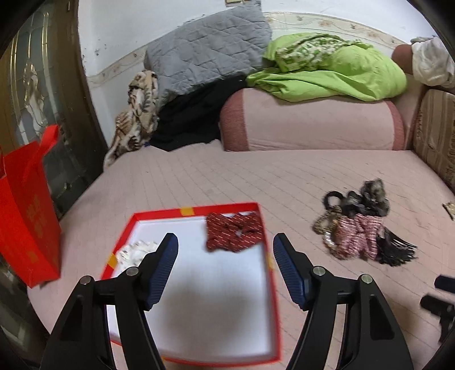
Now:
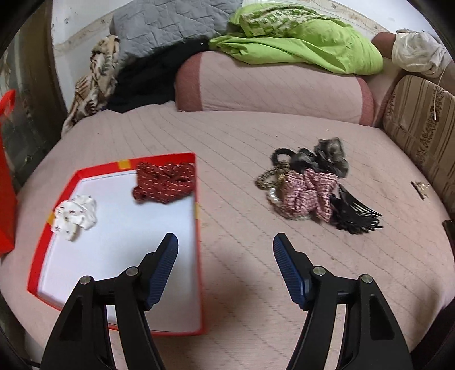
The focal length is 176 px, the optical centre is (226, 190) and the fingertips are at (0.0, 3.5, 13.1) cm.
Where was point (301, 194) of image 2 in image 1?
[353, 238]
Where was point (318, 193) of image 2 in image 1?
[367, 235]
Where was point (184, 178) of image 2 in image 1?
[253, 230]
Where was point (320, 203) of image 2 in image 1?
[368, 244]
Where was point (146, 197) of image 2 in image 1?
[218, 247]
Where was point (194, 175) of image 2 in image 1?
[262, 226]
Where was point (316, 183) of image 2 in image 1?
[365, 226]
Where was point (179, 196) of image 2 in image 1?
[250, 246]
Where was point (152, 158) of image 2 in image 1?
[217, 207]
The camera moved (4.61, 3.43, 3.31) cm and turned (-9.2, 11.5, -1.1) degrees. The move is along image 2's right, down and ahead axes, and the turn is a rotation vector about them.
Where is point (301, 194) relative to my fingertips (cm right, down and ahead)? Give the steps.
Match in image 1: (353, 238)
Lens distortion: too large to triangulate
Estimated depth ≈ 21.7 cm
Right of the camera ≈ 9.9 cm
Down from the camera ≈ 0.5 cm
Offset = (right, down, depth) - fingertips = (9.9, 0.5, 21.7) - (0.0, 3.5, 13.1) = (9.9, -3.0, 8.6) cm
Is that point where the fingertips would close? no
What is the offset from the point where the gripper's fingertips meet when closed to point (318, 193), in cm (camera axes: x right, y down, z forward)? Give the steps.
Match in image 1: (367, 235)
Lens distortion: too large to triangulate
Estimated depth ≈ 21.2 cm
Right of the camera ≈ 12.4 cm
Down from the camera ≈ 0.3 cm
Offset = (right, down, depth) - fingertips = (12.4, 0.3, 21.2) - (0.0, 3.5, 13.1) = (12.4, -3.2, 8.1) cm
Is that point where the fingertips would close? no
